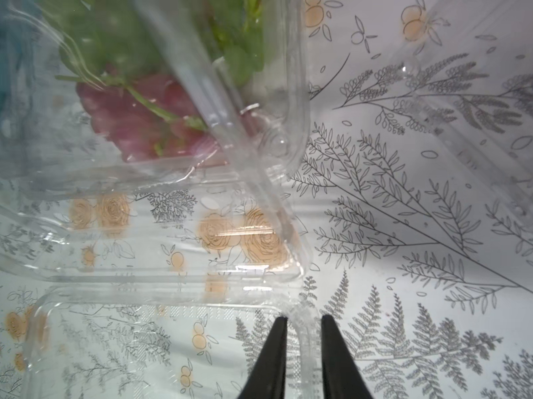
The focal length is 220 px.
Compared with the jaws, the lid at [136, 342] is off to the left.
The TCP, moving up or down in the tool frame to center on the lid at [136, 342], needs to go 0.103 m down.
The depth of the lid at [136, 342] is 0.195 m.
